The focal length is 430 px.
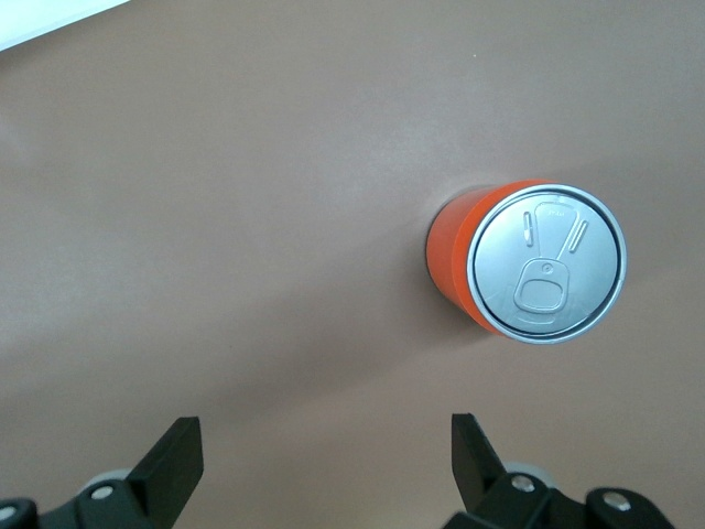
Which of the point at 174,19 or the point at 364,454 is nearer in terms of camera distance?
the point at 174,19

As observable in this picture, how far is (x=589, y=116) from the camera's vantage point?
60.5 centimetres

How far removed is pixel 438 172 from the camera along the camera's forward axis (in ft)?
2.025

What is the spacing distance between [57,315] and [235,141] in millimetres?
383

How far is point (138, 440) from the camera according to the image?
2.209ft

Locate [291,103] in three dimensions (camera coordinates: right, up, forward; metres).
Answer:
(-0.091, 0.233, 0.606)

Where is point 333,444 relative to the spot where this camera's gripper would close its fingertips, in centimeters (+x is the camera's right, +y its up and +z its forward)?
(-2.4, -22.2, 50.8)

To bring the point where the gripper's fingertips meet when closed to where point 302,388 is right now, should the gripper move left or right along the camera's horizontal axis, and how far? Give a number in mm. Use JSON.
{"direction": "left", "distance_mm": 71}

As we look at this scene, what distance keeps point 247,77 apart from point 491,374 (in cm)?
56.9

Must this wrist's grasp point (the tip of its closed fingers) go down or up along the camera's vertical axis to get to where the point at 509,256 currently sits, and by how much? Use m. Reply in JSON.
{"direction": "up", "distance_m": 0.070}

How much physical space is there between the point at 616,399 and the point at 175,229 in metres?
0.724

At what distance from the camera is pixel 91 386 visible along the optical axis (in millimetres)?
662

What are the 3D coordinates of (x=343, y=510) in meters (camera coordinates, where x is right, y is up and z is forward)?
(-0.020, -0.397, 0.687)

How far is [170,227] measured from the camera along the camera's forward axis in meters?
0.630

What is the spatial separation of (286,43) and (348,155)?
17.8 centimetres

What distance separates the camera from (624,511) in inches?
3.64

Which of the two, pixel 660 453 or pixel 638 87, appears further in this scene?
pixel 660 453

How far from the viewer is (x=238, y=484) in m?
0.682

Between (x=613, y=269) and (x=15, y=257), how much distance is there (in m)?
0.802

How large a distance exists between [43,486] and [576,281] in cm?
84.6

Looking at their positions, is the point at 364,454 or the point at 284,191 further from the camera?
the point at 364,454

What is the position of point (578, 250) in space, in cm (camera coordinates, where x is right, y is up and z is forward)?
(22.8, 1.6, 43.2)

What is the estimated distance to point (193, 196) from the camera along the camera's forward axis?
624 mm

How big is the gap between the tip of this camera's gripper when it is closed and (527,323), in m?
0.338

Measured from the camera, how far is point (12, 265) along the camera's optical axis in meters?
0.638
